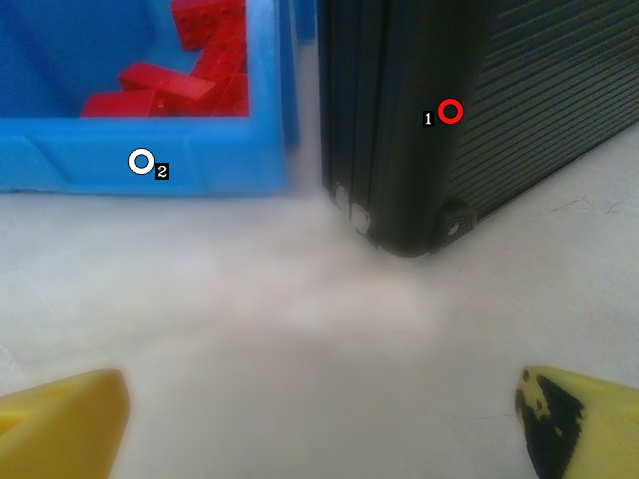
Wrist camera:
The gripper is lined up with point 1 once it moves 36 mm right and 57 mm up.
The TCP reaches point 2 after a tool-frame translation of 81 mm left, 27 mm up and 107 mm forward.
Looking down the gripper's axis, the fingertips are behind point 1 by 48 mm.
